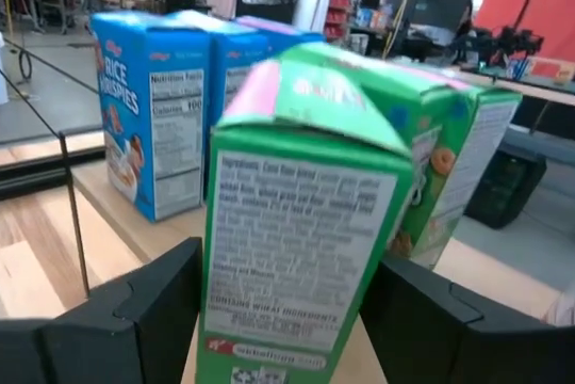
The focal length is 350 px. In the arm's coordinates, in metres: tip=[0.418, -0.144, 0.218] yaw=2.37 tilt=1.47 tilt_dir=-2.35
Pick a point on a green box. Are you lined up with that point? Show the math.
Green box: at (300, 214)
Where the gripper would land if lowered vertically: (279, 253)
Gap right in the image ≈ 0.001 m
Gap up in the image ≈ -0.018 m, after correcting for the viewing angle (in raw pixels, the point is above the landing spot)
Image right, in the arm's axes = (cos(yaw), sin(yaw)) = (cos(2.37), sin(2.37)) = (-0.717, 0.697)
Image up, in the arm's axes = (-sin(yaw), cos(yaw)) = (-0.697, -0.717)
Move = gap right * image right + gap up * image up = 0.001 * (-0.717, 0.697) + (-0.018) * (-0.697, -0.717) = (0.012, 0.014) m
Target = tip + move = (0.418, -0.144) + (0.012, 0.014) = (0.430, -0.130) m
Distance to move = sqrt(0.012^2 + 0.014^2) = 0.018 m
Lined up (within 0.02 m)? 0.018 < 0.02, so yes
